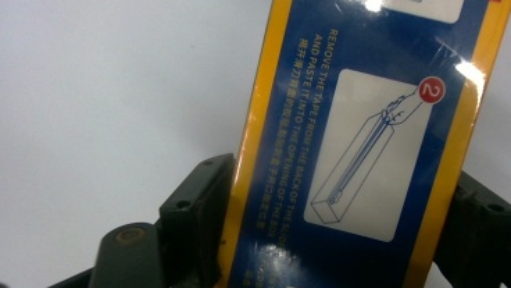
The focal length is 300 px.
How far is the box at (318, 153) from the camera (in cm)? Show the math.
True size ~ 5.4 cm
Edges: (243, 136), (454, 184)
Size in the image = sqrt((454 - 243)**2 + (184 - 136)**2) = 216 px
Depth = focal length * true size / size in the image = 300 * 5.4 / 216 = 7.5 cm
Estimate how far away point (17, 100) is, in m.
0.128
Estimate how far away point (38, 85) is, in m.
0.127
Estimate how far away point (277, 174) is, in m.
0.076
